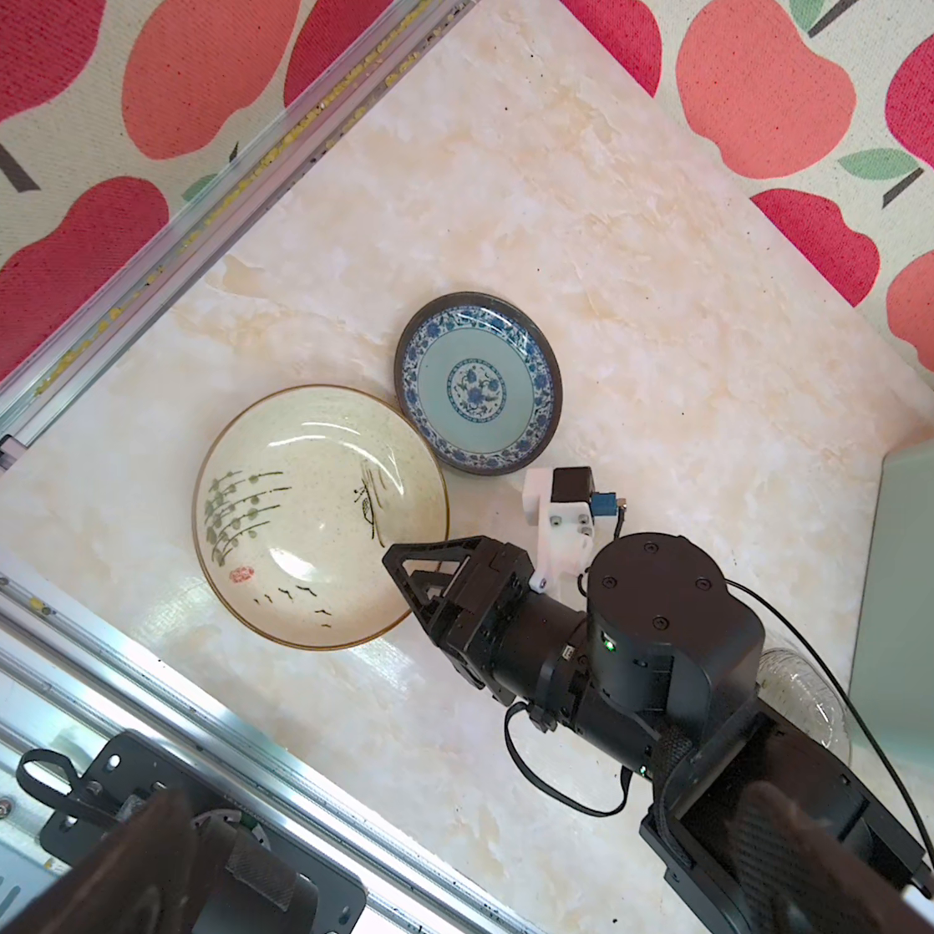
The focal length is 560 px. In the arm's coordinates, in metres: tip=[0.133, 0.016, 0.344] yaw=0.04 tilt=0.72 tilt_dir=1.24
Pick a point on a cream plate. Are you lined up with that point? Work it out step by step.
Cream plate: at (320, 482)
Spot straight below the gripper: (317, 659)
Error right in the image ≈ -0.004 m
Error up in the image ≈ 0.123 m
Image right, in the arm's axes = (cos(yaw), sin(yaw)) = (cos(0.04), sin(0.04)) = (0.999, 0.040)
Image up, in the arm's axes = (-sin(yaw), cos(yaw)) = (-0.040, 0.999)
Move = error right × image right + error up × image up = -0.004 × (0.999, 0.040) + 0.123 × (-0.040, 0.999) = (-0.009, 0.123) m
New position = tip + move = (0.133, 0.016) + (-0.009, 0.123) = (0.124, 0.139) m
Distance to move = √((-0.009)² + 0.123²) = 0.123 m
Lined up (within 0.02 m)? 0.123 ≥ 0.02, so no
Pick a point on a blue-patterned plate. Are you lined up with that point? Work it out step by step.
Blue-patterned plate: at (475, 363)
Spot straight below the gripper: (317, 659)
Error right in the image ≈ 0.123 m
Error up in the image ≈ 0.230 m
Image right, in the arm's axes = (cos(yaw), sin(yaw)) = (cos(0.04), sin(0.04)) = (0.999, 0.040)
Image up, in the arm's axes = (-sin(yaw), cos(yaw)) = (-0.040, 0.999)
Move = error right × image right + error up × image up = 0.123 × (0.999, 0.040) + 0.230 × (-0.040, 0.999) = (0.114, 0.235) m
New position = tip + move = (0.133, 0.016) + (0.114, 0.235) = (0.247, 0.251) m
Distance to move = √(0.114² + 0.235²) = 0.261 m
Lined up (within 0.02 m)? 0.261 ≥ 0.02, so no
